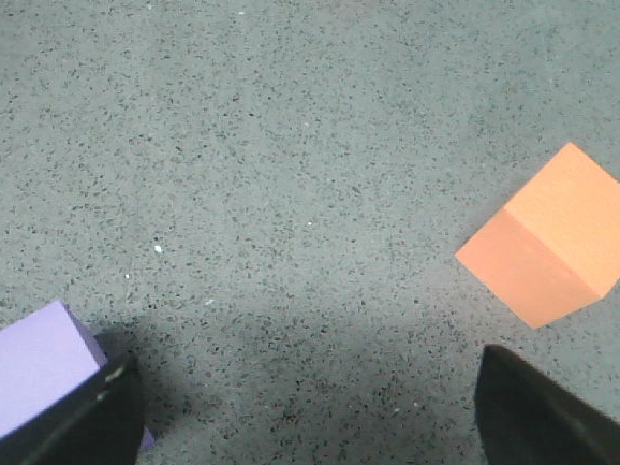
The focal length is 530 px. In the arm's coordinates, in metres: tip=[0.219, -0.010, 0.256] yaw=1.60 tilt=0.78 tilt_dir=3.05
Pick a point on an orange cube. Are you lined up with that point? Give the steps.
Orange cube: pixel (559, 246)
Spot straight below the gripper: (285, 439)
Gap right in the picture ~ 0.124 m
Gap up in the picture ~ 0.079 m
Picture right, in the arm's axes = (cos(yaw), sin(yaw)) = (cos(1.60), sin(1.60)) = (-0.029, 1.000)
Picture up, in the arm's axes = (-sin(yaw), cos(yaw)) = (-1.000, -0.029)
Move = gap right * picture right + gap up * picture up = 0.124 * (-0.029, 1.000) + 0.079 * (-1.000, -0.029) = (-0.083, 0.122) m
New position = tip + move = (0.219, -0.010) + (-0.083, 0.122) = (0.136, 0.112) m
Length of the move = sqrt((-0.083)**2 + 0.122**2) = 0.148 m
Lined up (within 0.02 m)? 0.148 >= 0.02, so no
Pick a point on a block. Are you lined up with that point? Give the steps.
Block: pixel (27, 365)
Spot straight below the gripper: (285, 439)
Gap right in the picture ~ -0.097 m
Gap up in the picture ~ 0.023 m
Picture right, in the arm's axes = (cos(yaw), sin(yaw)) = (cos(1.60), sin(1.60)) = (-0.029, 1.000)
Picture up, in the arm's axes = (-sin(yaw), cos(yaw)) = (-1.000, -0.029)
Move = gap right * picture right + gap up * picture up = -0.097 * (-0.029, 1.000) + 0.023 * (-1.000, -0.029) = (-0.020, -0.098) m
New position = tip + move = (0.219, -0.010) + (-0.020, -0.098) = (0.199, -0.108) m
Length of the move = sqrt((-0.020)**2 + (-0.098)**2) = 0.100 m
Lined up (within 0.02 m)? 0.100 >= 0.02, so no
